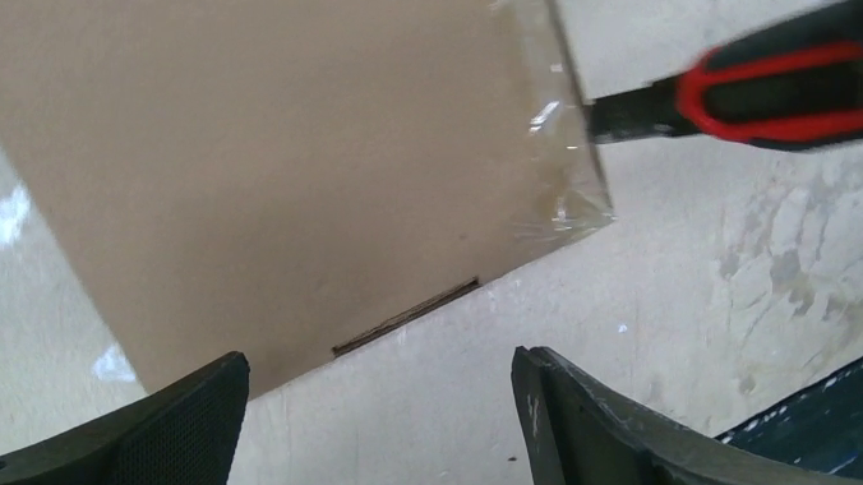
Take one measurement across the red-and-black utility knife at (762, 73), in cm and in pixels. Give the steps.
True size ≈ 2.9 cm
Opposite edges: (756, 33), (774, 148)
Size in the image = √((774 − 756)² + (148 − 33)²) = 116 px
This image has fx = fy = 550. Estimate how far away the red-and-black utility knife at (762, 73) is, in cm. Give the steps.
Distance from the camera = focal length × true size / size in the image = 550 × 2.9 / 116 = 13.8 cm
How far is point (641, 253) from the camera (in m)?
0.302
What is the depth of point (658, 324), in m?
0.314
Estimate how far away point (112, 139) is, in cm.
16.1
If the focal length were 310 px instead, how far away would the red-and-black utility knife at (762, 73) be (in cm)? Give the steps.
Distance from the camera = focal length × true size / size in the image = 310 × 2.9 / 116 = 7.8 cm
